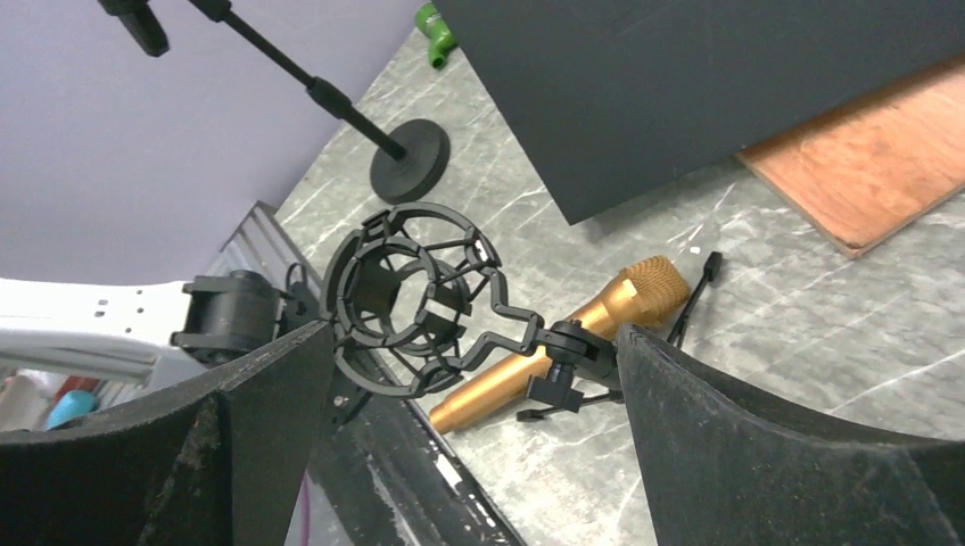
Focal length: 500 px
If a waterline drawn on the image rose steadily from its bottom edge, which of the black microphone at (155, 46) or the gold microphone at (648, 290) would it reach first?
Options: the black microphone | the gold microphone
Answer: the gold microphone
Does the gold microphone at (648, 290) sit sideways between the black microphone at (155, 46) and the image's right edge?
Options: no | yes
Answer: yes
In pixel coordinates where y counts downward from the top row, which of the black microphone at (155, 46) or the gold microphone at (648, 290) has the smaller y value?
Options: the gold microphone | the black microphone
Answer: the black microphone
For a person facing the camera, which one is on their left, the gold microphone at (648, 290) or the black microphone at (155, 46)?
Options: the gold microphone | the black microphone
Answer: the gold microphone
